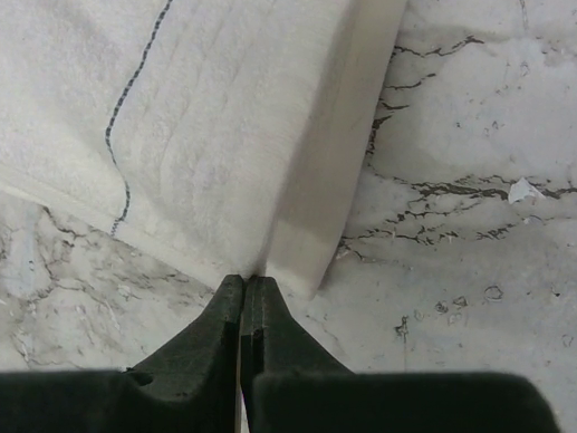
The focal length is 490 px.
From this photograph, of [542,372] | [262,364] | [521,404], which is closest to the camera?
[521,404]

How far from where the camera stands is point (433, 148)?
169 millimetres

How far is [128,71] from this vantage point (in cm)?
19.7

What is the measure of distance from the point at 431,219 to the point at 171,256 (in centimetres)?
11.4

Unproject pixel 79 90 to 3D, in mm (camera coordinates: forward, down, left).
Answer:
(207, -55, 91)

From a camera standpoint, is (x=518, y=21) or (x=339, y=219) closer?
(x=518, y=21)

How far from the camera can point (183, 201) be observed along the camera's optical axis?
0.669 ft

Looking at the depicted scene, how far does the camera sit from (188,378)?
72 mm

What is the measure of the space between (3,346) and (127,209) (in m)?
0.137

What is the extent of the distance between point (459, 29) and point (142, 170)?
13.3cm

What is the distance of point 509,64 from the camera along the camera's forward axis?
0.155 m

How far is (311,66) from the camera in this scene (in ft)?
0.563

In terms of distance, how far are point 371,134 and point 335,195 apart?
0.026 metres

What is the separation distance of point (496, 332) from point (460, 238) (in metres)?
0.037

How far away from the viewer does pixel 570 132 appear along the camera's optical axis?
15.4cm

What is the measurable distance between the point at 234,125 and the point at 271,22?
3.9cm

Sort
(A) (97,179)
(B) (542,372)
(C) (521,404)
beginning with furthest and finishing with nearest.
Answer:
1. (A) (97,179)
2. (B) (542,372)
3. (C) (521,404)

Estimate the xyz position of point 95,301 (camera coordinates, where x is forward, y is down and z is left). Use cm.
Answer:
(24.2, 4.3, 9.8)

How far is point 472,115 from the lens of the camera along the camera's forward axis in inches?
6.40

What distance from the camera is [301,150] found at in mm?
181

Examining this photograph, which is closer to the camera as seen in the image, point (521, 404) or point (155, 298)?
point (521, 404)

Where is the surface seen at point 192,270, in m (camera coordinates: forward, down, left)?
(0.216, 0.024, 0.043)

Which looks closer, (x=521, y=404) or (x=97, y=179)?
(x=521, y=404)
